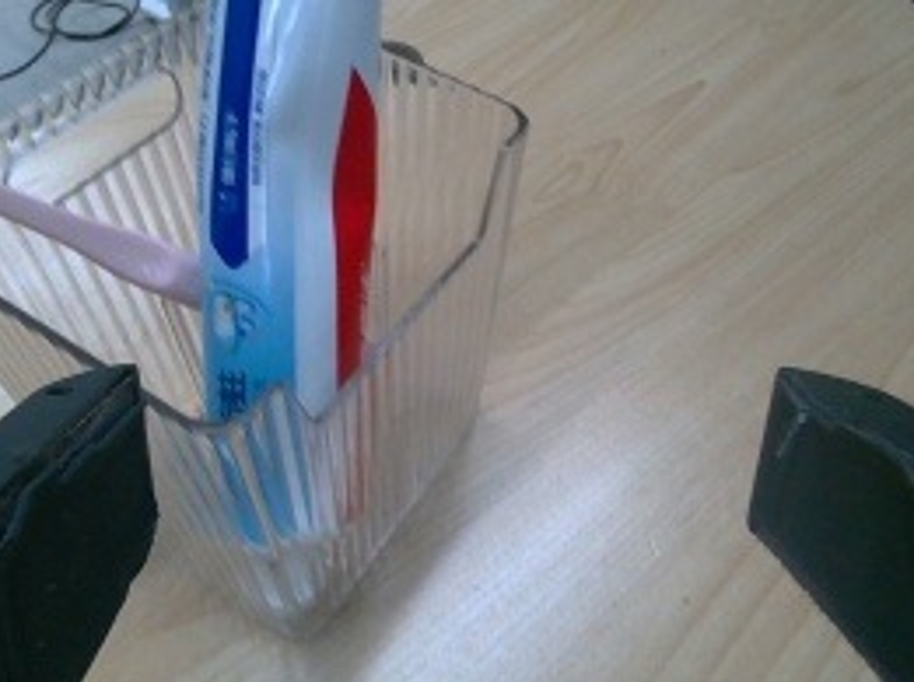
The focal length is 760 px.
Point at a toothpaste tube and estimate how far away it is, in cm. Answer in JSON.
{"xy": [295, 47], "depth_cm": 16.0}
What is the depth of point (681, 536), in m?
0.22
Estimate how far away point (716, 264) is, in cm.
29.4
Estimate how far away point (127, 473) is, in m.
0.09
